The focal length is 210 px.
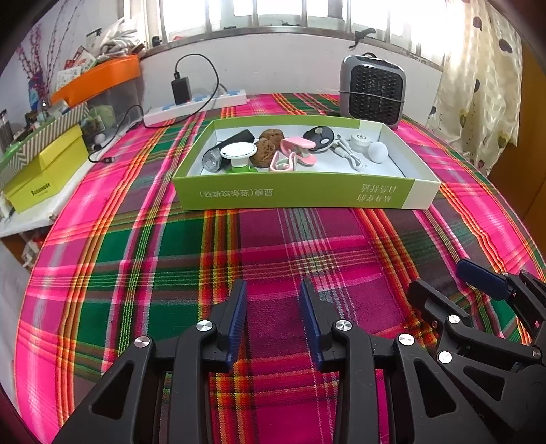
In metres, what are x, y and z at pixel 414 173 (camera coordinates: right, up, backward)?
(0.157, 0.065, -0.188)

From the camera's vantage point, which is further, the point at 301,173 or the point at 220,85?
the point at 220,85

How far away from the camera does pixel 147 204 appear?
0.625ft

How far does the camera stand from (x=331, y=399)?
0.269ft

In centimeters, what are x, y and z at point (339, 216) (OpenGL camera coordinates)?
(5.6, 1.4, -17.0)

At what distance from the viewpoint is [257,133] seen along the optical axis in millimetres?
260

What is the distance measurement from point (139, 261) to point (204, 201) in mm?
74

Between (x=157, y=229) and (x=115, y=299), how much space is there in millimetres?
73

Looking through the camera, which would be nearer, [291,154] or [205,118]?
[291,154]

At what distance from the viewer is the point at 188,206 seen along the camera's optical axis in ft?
0.561

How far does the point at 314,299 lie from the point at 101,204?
26.4 centimetres

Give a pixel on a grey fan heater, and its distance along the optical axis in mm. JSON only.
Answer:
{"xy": [374, 91], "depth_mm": 257}

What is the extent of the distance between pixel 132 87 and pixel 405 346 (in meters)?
0.752

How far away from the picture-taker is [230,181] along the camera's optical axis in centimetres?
15.3

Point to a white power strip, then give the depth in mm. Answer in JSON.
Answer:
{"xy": [195, 106], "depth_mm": 393}

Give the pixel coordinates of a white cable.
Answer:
(348, 154)

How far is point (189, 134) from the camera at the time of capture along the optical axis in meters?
0.306

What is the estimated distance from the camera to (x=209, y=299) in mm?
125

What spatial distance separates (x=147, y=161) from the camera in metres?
0.254

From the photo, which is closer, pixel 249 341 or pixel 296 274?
pixel 249 341

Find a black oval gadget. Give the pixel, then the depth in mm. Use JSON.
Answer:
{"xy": [319, 137], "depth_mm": 230}
